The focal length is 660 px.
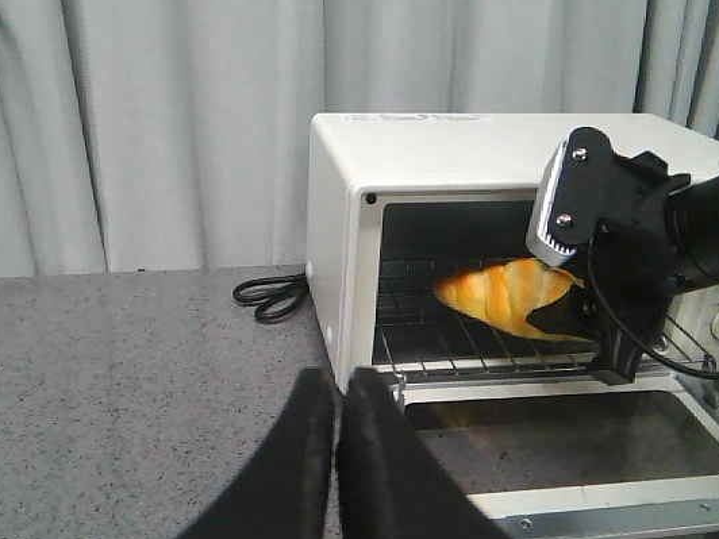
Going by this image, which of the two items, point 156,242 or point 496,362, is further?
point 156,242

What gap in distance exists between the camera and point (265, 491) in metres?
0.076

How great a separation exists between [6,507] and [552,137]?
1.659 ft

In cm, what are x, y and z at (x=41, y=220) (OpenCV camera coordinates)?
(-33.9, -5.2, 70.2)

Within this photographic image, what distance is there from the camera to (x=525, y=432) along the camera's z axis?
1.773 feet

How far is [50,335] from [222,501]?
61.8 cm

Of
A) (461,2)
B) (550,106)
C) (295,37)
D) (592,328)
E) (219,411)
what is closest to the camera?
(592,328)

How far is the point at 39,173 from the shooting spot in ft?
2.228

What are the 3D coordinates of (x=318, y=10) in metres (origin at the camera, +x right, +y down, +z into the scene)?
(-0.042, -0.262, 0.660)

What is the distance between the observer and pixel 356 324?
0.501m

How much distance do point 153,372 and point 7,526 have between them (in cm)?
17.5

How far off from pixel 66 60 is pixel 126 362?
298 mm

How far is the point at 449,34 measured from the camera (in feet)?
2.373

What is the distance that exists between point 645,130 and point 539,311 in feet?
0.856

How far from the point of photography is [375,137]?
55.6cm

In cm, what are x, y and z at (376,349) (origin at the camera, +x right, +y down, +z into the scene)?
(1.3, 6.3, 53.3)

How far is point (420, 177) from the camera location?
1.524 feet

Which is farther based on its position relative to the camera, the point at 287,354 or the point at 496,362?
the point at 287,354

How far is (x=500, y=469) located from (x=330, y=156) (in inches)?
10.56

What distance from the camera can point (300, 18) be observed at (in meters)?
0.652

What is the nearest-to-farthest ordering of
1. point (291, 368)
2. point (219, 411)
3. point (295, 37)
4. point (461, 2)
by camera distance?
point (219, 411) → point (291, 368) → point (295, 37) → point (461, 2)

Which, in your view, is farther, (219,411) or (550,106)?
(550,106)

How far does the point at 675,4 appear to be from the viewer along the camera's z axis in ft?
2.468
